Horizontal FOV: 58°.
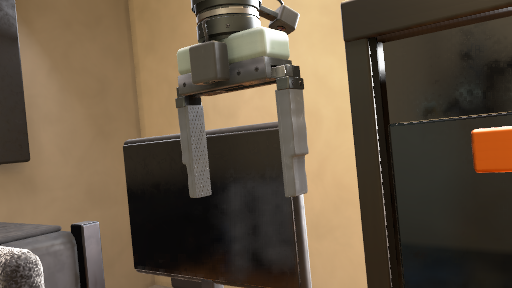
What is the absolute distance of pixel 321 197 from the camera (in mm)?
3175

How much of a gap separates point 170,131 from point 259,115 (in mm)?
964

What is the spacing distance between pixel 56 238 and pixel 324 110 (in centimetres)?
203.7

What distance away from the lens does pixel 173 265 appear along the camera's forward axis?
1.24 meters

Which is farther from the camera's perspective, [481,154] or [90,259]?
[90,259]

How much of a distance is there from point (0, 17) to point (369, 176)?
3271 millimetres

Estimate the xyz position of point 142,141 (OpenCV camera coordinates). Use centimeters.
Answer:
(-31.7, -0.7, 129.7)

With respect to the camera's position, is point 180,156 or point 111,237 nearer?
point 180,156

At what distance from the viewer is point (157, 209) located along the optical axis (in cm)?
126.3

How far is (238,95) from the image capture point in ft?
11.65

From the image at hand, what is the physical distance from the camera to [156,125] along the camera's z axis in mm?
4123

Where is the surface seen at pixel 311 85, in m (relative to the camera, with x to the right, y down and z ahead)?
(0.378, -0.399, 3.169)

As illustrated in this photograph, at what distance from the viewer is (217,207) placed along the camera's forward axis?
1.13 metres

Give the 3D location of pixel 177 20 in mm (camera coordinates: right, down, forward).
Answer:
(-657, -1033, 3891)

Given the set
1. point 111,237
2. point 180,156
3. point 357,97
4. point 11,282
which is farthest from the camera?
point 111,237

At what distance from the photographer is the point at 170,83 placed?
156.93 inches

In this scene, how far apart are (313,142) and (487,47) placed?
2344mm

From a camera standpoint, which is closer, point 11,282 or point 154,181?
point 11,282

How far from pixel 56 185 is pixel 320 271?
2.08 meters

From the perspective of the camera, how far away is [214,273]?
115.1 cm

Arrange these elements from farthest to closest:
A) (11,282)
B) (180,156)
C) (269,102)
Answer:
(269,102)
(180,156)
(11,282)

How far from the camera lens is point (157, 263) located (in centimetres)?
127.6

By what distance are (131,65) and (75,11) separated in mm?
658
